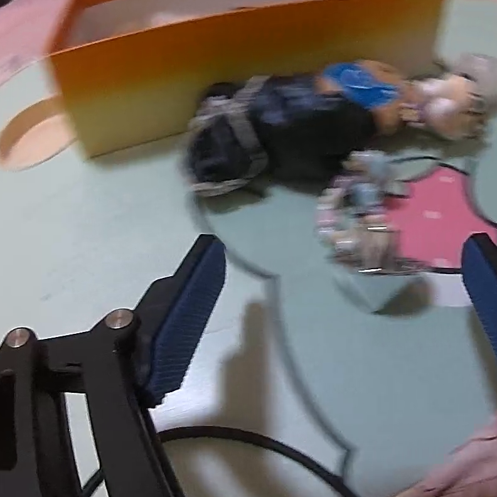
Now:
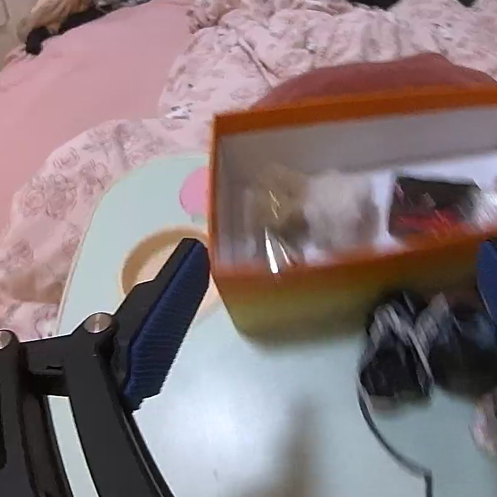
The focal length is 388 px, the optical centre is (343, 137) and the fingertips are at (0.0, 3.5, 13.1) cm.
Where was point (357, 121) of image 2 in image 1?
out of view
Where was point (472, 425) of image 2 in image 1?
[318, 223]
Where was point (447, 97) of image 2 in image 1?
out of view
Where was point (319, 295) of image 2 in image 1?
[155, 88]
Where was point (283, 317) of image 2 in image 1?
[123, 127]
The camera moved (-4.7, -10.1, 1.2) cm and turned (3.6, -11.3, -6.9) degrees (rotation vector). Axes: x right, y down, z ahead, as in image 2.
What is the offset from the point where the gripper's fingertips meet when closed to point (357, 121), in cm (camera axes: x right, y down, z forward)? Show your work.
Match in image 1: out of view, so can't triangulate
Estimated depth ≈ 27.8 cm
Right of the camera = (x − centre x) × depth / focal length = (357 − 343) × 27.8 / 388 = 1.0 cm
Down from the camera = (y − centre y) × depth / focal length = (121 − 137) × 27.8 / 388 = -1.1 cm
From the fingertips = (right, down, depth) − fingertips = (1.0, -1.1, 27.8) − (0.0, 3.5, 13.1) = (1.0, -4.6, 14.7) cm
Between the fingers? no
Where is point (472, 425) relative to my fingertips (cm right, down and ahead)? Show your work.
Match in image 1: (318, 223)
Lens distortion: too large to triangulate
Estimated depth ≈ 14.9 cm
Right of the camera ≈ 6.6 cm
Down from the camera ≈ 14.7 cm
From the fingertips = (right, down, depth) − fingertips = (6.6, 14.7, 14.9) − (0.0, 3.5, 13.1) = (6.6, 11.2, 1.8) cm
Between the fingers? no
